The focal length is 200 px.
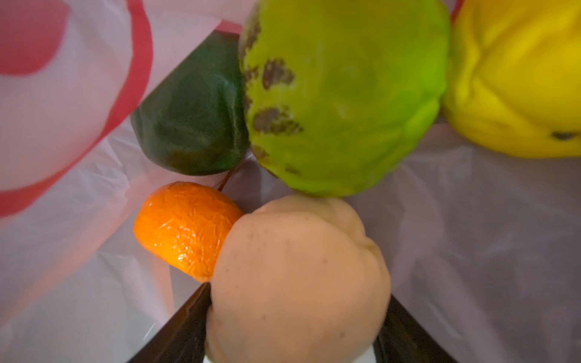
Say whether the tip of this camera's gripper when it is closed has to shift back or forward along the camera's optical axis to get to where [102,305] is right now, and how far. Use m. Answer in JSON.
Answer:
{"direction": "forward", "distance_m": 0.117}

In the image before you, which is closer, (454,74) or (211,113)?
(454,74)

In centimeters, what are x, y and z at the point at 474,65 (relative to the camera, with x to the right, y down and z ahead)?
(5.2, -2.9, 5.7)

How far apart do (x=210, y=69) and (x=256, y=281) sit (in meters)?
0.083

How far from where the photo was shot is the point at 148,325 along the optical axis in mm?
180

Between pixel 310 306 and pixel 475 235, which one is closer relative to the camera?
pixel 310 306

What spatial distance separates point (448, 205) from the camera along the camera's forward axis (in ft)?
0.309

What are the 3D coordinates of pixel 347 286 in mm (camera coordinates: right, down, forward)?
(20, 33, 66)

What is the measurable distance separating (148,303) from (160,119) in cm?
17.1

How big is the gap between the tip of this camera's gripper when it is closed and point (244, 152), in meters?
0.067

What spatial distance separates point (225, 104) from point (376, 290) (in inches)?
3.60

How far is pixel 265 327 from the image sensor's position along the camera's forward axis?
0.063m

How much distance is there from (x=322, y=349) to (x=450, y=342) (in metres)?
0.073

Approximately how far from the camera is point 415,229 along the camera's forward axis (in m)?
0.099

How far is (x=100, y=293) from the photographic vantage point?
0.213 meters

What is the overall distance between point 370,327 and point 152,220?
0.108 m

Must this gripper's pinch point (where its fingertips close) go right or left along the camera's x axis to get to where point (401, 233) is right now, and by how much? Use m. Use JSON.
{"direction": "right", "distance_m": 0.058}

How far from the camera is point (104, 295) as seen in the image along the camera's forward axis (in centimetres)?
21.1

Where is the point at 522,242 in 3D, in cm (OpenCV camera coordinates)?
(9.6, 2.6, 8.3)

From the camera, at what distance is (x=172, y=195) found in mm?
109

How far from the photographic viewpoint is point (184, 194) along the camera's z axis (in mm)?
109

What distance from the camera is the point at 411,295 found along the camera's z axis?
0.323 feet

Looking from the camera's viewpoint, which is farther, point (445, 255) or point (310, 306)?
point (445, 255)

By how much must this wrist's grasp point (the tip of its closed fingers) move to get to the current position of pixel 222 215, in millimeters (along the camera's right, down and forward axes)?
(-32, -31, 12)

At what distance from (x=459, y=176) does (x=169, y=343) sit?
0.128m
